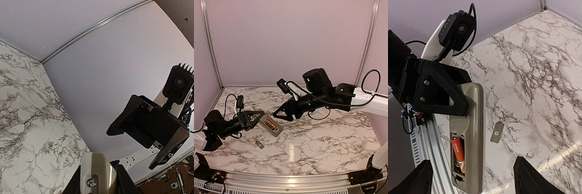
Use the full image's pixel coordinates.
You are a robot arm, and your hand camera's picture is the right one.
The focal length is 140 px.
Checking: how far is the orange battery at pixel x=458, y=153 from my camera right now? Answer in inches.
The orange battery at pixel x=458, y=153 sits about 5.5 in away.
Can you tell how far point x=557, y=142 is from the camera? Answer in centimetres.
The depth is 30.8 cm.
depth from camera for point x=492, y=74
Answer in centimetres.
That's 47.6 cm.
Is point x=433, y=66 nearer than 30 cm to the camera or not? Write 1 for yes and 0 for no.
1
